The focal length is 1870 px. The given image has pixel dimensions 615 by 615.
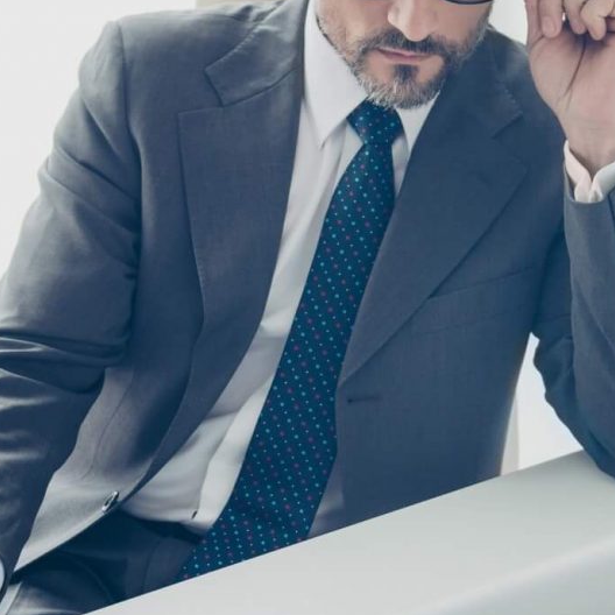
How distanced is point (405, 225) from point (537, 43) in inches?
7.8

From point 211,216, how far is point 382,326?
19 cm

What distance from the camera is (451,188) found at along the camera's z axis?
166cm

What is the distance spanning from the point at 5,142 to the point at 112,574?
156 centimetres

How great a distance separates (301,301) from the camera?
5.54 feet

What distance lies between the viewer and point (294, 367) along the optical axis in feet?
5.54

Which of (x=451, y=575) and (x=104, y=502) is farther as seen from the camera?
(x=104, y=502)

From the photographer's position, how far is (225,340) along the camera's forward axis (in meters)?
1.69

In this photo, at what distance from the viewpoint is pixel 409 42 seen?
1.61 meters

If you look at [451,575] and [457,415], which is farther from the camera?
[457,415]

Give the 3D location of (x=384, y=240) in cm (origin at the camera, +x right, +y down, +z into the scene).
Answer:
(7, -6, 165)

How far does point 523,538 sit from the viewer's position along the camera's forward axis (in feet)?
4.82

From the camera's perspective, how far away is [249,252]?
1.68 metres

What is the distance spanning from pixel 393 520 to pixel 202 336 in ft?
0.95

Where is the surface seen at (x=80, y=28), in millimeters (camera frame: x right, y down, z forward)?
(-380, -468, 3118)

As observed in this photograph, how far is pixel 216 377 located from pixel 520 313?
282 mm

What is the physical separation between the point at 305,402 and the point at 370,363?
0.08 meters

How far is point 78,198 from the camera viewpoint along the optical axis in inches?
66.4

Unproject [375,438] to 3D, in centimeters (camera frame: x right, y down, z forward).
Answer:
(6, 12, 167)

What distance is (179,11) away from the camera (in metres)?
1.78

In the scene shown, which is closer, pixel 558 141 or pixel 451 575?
pixel 451 575
